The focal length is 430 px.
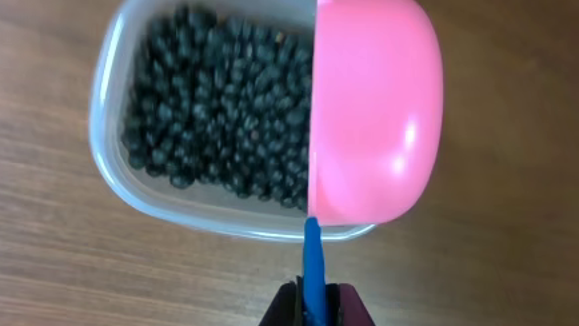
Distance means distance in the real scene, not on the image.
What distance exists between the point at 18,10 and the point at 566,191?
0.435 meters

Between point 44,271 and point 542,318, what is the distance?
0.415 m

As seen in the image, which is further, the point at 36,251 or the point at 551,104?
the point at 551,104

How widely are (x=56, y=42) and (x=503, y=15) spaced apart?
0.309 metres

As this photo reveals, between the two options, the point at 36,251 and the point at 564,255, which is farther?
the point at 564,255

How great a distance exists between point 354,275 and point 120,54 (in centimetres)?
22.6

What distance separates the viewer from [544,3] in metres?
0.332

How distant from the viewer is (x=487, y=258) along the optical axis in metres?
0.363

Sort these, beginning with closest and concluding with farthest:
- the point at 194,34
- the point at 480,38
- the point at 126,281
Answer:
1. the point at 194,34
2. the point at 126,281
3. the point at 480,38

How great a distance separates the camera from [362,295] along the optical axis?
1.086 feet

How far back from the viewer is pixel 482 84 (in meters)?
0.328

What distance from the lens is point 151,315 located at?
0.285 metres

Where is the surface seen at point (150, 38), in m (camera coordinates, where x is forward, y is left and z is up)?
(0.203, 0.064, 0.058)

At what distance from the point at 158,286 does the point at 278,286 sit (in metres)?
0.080

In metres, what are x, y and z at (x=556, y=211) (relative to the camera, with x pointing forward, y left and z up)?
(0.380, -0.245, -0.045)

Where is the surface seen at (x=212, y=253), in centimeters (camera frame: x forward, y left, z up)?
(28.9, 4.9, -5.8)

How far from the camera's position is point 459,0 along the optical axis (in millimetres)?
307

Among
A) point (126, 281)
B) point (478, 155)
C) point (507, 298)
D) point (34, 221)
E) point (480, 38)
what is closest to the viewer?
point (34, 221)

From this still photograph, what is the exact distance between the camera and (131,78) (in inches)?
7.88

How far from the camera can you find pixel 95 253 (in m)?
0.267

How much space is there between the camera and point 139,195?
197 mm

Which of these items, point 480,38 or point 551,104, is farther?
point 551,104

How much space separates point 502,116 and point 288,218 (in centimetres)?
22.0
